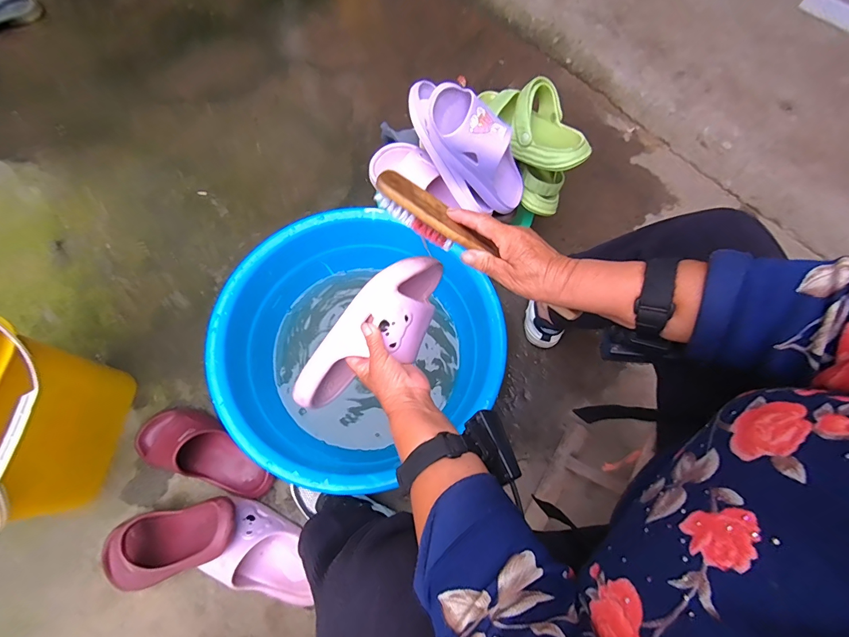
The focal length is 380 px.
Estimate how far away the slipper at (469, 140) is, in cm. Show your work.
Opposite edges: (430, 98), (523, 193)
True size across the line of sight ~ 21.6 cm
Apparent size = sqrt((523 - 430)**2 + (193 - 98)**2) = 133 px
Depth = focal length * true size / apparent size = 380 * 21.6 / 133 = 61.7 cm
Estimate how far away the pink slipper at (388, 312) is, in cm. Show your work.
Opposite edges: (428, 256), (317, 408)
True size across the line of sight ~ 23.7 cm
Apparent size = sqrt((428 - 317)**2 + (408 - 256)**2) = 188 px
Depth = focal length * true size / apparent size = 380 * 23.7 / 188 = 47.9 cm
